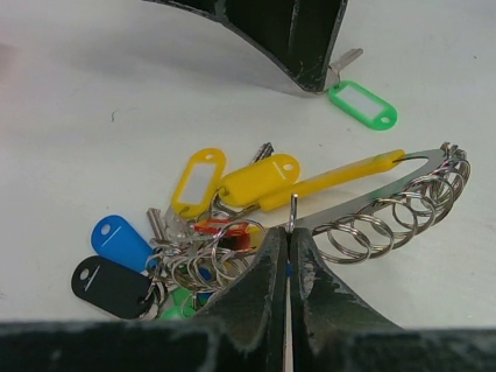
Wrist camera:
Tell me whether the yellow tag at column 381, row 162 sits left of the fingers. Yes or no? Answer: no
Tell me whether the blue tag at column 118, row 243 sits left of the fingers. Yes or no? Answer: yes
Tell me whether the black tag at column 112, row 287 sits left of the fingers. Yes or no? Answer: yes
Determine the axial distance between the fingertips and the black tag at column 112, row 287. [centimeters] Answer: 1.9
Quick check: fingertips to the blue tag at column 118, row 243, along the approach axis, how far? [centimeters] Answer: 4.3
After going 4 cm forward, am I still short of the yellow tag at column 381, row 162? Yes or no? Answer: yes
